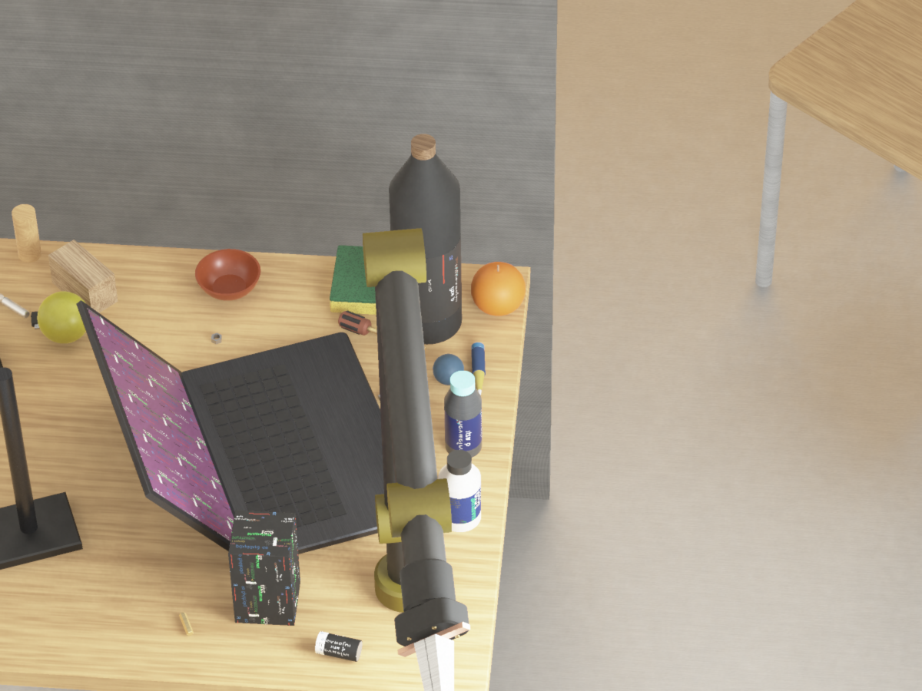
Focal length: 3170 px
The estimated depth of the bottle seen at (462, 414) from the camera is 3.8 m.
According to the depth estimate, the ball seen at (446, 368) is 4.0 m from the camera.
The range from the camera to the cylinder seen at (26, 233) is 4.1 m.
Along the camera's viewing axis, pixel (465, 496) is 3.8 m out.
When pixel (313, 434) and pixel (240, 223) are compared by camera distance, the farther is pixel (240, 223).
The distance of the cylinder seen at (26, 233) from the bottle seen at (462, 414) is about 0.7 m.
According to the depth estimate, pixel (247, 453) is 3.9 m from the camera.
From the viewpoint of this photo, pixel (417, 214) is 3.9 m away.
